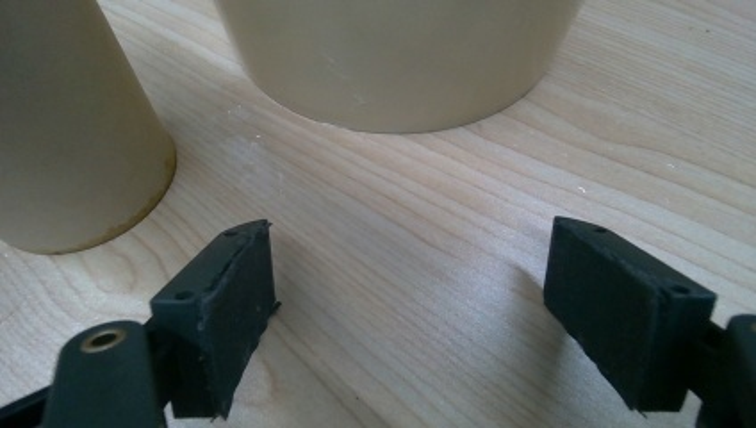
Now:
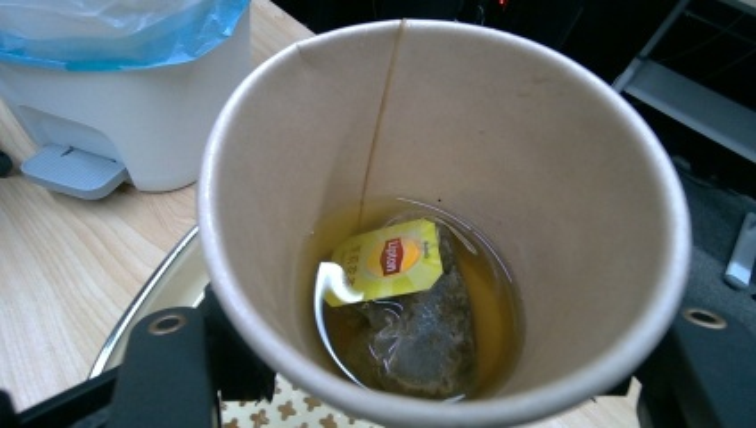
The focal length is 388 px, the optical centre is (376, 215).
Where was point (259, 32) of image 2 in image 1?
out of view
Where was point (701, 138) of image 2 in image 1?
out of view
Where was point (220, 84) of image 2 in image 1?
out of view
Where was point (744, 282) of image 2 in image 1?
out of view
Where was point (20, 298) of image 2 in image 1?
out of view
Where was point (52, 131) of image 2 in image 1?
out of view
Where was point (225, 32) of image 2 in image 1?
out of view
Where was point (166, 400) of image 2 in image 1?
on the gripper
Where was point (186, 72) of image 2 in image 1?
out of view
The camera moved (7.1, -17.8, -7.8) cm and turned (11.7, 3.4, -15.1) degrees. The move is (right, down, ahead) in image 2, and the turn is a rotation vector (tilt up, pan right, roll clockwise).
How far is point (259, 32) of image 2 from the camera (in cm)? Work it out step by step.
Match in image 1: out of view, so can't triangulate
Depth ≈ 55.2 cm
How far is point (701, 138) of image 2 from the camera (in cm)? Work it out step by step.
Match in image 1: out of view, so can't triangulate
Depth ≈ 172.2 cm
